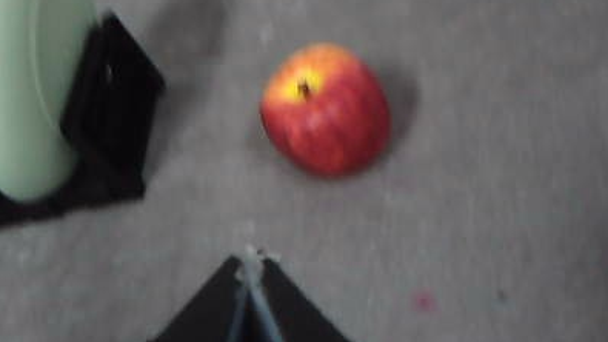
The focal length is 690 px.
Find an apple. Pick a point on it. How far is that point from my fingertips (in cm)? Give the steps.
Where the fingertips would meet: pixel (256, 270), depth: about 13.4 cm
Apple: pixel (325, 110), depth: about 37.5 cm
Ahead = object depth - fingertip depth = 37.5 - 13.4 = 24.1 cm
Right of the fingertips: about 3.7 cm
Down from the fingertips: about -4.0 cm
Straight-line distance = sqrt(ahead^2 + right^2 + down^2) = sqrt(24.1^2 + 3.7^2 + (-4.0)^2) = 24.7 cm
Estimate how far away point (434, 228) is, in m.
0.371
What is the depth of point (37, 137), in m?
0.413
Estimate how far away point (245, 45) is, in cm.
54.0
